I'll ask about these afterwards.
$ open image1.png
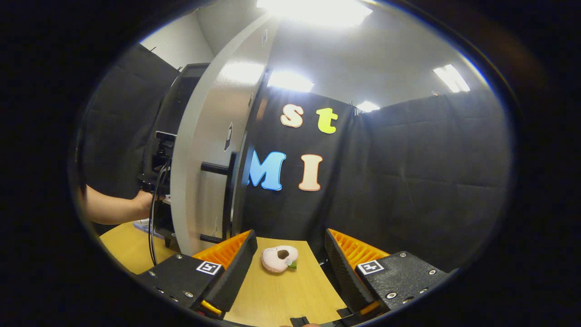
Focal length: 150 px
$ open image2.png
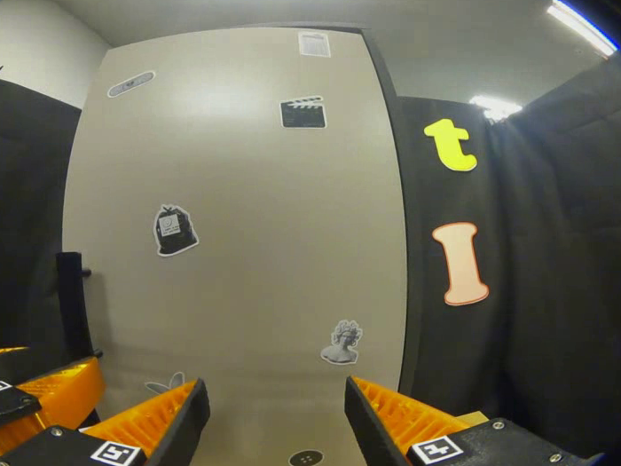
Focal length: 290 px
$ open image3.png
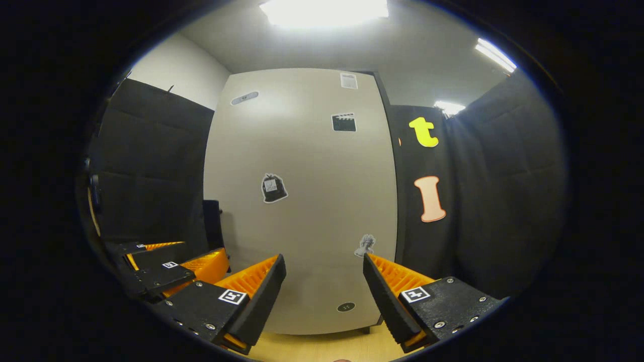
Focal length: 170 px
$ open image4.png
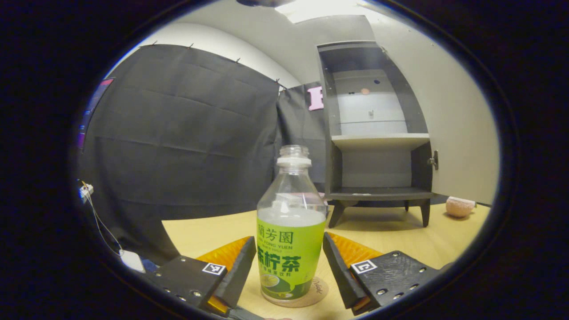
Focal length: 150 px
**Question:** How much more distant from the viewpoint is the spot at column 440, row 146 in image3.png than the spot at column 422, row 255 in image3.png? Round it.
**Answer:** I'd say 14 cm.

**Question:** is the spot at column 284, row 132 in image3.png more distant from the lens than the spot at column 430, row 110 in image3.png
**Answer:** No.

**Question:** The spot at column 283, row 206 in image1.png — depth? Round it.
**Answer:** That's 97 cm.

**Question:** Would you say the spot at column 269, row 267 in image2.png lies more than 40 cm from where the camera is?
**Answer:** No.

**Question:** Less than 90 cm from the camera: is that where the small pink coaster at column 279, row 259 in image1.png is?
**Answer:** Yes.

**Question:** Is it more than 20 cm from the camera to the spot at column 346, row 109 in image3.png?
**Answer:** Yes.

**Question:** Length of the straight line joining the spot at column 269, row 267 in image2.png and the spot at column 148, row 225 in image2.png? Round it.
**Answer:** Estimated: 11 cm.

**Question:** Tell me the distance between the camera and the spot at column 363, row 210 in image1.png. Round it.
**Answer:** Somewhere near 79 cm.

